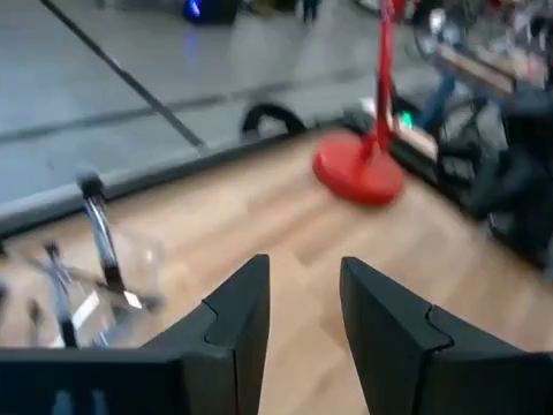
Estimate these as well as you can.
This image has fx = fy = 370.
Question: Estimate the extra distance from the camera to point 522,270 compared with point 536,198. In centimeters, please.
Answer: 18

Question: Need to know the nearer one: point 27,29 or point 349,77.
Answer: point 27,29

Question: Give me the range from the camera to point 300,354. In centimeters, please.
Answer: 35

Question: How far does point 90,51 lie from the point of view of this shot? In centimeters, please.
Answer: 233

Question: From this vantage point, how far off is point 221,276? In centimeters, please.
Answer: 39

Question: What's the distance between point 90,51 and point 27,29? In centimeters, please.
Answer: 40

